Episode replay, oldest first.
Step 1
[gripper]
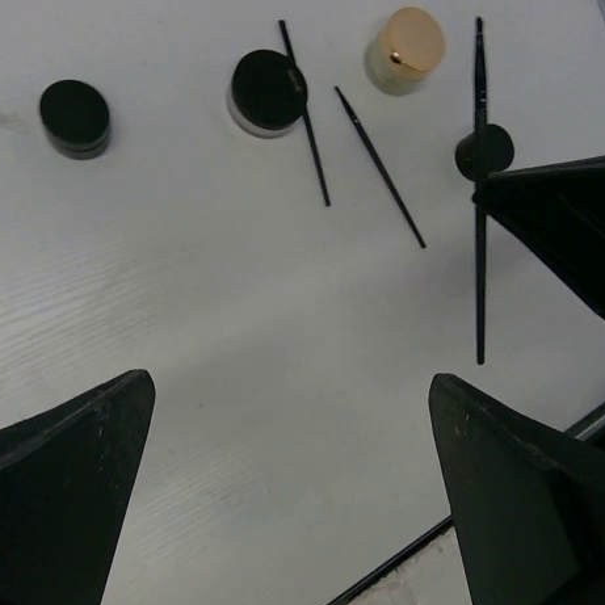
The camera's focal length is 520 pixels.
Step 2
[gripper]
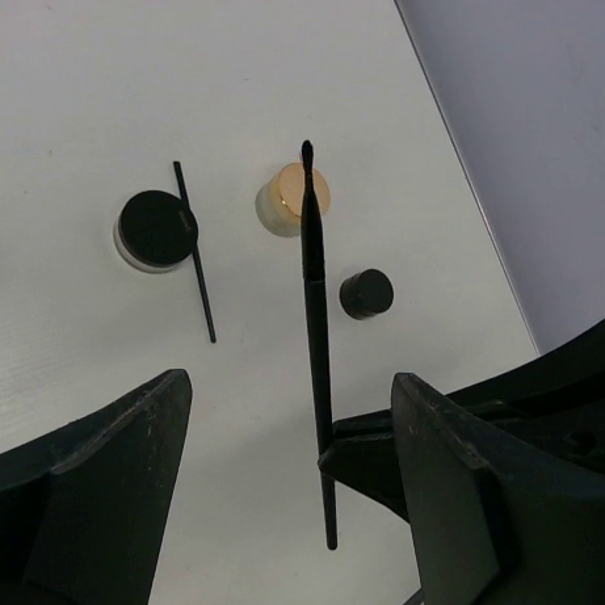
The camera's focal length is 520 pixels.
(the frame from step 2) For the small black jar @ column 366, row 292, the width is 5.5 cm.
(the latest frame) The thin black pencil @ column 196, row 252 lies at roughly 43.7 cm from the camera.
